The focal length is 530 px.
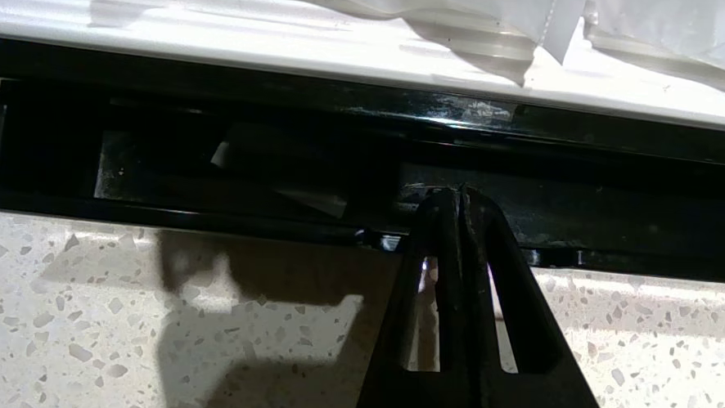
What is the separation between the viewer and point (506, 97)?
4.27 inches

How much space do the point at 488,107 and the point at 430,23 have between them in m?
0.021

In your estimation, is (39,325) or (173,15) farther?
(39,325)

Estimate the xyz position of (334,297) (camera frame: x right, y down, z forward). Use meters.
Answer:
(-0.008, 0.029, 0.164)

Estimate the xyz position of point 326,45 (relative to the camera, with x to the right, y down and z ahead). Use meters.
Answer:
(-0.007, -0.031, 0.110)

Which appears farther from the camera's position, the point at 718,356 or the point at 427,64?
the point at 718,356

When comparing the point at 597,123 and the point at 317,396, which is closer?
the point at 597,123

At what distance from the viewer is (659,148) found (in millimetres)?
104

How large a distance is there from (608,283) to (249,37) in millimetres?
129

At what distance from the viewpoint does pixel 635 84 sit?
0.106 meters

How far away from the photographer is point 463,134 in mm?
108

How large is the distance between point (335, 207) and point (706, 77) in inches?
3.93

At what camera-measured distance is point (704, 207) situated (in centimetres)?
15.7

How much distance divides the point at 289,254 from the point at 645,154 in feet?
0.342

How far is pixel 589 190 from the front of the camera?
159 millimetres

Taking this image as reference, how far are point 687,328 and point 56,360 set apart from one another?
19.4 centimetres

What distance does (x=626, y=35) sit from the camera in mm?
105

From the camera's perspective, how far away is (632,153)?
0.104 metres

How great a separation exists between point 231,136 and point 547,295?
0.354ft

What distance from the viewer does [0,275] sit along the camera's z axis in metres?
0.164

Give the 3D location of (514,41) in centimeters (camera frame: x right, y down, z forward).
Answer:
(3.1, -3.3, 10.9)
